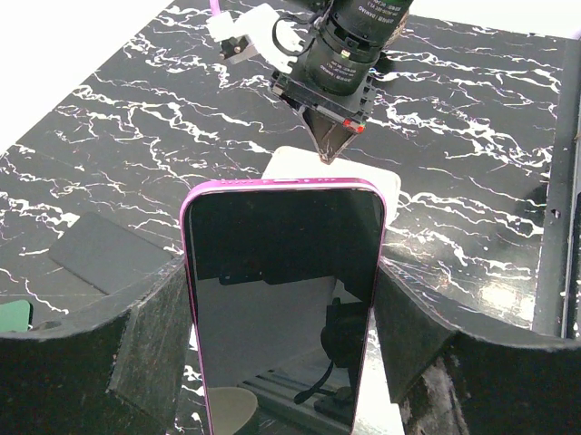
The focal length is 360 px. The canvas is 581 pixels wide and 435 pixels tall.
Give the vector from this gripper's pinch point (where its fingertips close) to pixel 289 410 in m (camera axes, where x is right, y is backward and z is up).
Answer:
(0.001, -0.007, -0.065)

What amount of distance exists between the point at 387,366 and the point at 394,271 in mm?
34

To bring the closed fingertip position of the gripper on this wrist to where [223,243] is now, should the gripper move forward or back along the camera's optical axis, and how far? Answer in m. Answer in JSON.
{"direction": "back", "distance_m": 0.027}

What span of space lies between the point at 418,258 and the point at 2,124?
594 mm

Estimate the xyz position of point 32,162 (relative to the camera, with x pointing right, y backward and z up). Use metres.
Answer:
(-0.366, -0.494, 0.082)

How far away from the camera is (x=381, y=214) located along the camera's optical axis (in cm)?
12.4

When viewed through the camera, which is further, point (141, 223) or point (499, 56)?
point (499, 56)

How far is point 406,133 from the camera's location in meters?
0.477

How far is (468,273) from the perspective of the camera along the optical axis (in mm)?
369

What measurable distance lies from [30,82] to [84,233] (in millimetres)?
279

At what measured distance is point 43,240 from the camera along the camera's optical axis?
0.424m

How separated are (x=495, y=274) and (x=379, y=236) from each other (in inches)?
11.96

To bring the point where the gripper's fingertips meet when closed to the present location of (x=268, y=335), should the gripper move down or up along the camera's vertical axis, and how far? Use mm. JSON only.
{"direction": "down", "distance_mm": 26}

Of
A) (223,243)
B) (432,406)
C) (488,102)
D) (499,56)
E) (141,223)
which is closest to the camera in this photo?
(432,406)

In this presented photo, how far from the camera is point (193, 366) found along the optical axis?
338mm

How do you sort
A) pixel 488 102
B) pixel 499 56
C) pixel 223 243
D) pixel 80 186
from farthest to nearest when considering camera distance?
pixel 499 56, pixel 488 102, pixel 80 186, pixel 223 243

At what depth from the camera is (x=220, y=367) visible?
0.474ft

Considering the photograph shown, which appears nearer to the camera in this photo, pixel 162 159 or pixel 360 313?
pixel 360 313

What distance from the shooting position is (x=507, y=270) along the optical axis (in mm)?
368

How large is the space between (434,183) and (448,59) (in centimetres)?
25.2

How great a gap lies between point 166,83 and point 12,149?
243 mm

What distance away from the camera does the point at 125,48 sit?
626 mm

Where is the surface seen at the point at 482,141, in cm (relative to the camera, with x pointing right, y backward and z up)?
(25.0, -46.0, 10.4)

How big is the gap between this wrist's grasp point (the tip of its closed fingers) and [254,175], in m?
0.320

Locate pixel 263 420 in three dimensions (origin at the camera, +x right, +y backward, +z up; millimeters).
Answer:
(-13, -158, -90)

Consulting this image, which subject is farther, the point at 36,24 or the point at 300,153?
the point at 36,24

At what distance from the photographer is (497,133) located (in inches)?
18.36
